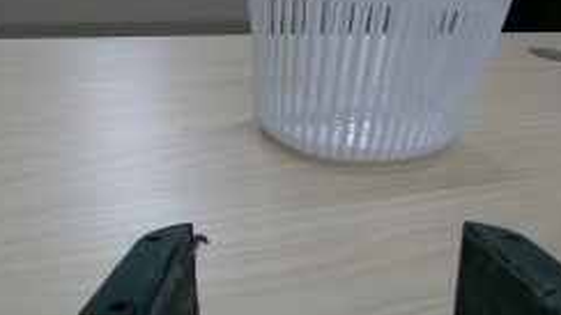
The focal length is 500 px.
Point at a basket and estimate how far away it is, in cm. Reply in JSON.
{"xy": [375, 21], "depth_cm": 22.7}
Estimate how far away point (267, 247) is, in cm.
21.0
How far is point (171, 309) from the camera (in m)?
0.08
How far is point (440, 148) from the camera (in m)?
0.29
